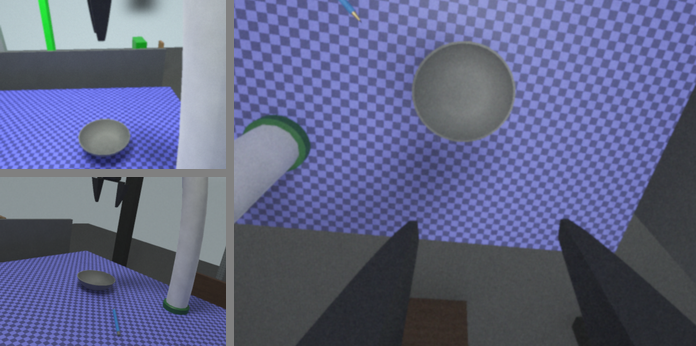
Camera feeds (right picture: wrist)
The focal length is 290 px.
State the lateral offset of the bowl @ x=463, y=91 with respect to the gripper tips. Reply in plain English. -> About 1.7 cm left.
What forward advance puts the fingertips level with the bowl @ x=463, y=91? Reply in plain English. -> Roughly 29.8 cm ahead of the tips.
